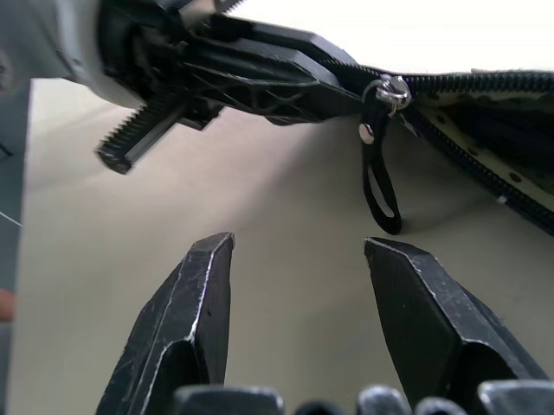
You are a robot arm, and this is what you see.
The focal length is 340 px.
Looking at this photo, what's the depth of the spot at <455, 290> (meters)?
about 0.066 m
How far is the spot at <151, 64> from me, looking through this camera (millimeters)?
about 130 mm
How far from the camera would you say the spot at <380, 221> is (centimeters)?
about 12.7 cm
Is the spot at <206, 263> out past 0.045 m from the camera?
yes
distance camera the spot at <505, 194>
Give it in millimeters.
about 104 mm
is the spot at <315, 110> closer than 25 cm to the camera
yes
